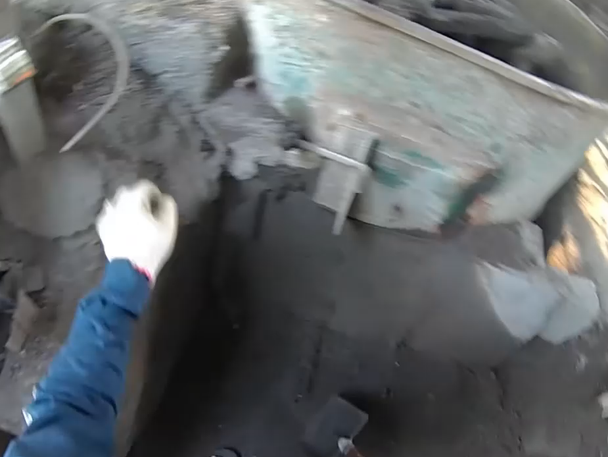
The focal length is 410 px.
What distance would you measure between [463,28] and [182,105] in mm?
825

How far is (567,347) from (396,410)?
91.5 cm

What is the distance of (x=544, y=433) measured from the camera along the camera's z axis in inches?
53.50

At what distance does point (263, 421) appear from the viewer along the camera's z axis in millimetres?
1443

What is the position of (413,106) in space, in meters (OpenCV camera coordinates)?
(0.235, -0.264, 0.822)

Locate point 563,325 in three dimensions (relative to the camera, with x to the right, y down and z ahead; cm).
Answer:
(102.7, 36.1, 132.7)

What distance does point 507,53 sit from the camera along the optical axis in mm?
1162

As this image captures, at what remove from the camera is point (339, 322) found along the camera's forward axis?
148.9 centimetres

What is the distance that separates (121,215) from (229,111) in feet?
1.995

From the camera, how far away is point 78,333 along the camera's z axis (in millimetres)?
401

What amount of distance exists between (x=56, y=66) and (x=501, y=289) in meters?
1.443

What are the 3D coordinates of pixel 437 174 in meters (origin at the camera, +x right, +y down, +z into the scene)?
(0.331, -0.137, 0.966)

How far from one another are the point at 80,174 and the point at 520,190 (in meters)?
1.139

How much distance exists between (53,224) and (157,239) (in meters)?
0.412

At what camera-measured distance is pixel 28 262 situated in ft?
2.321

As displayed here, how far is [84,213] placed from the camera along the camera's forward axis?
2.531 feet

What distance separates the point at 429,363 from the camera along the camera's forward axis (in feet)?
4.900

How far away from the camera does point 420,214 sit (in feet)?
3.563
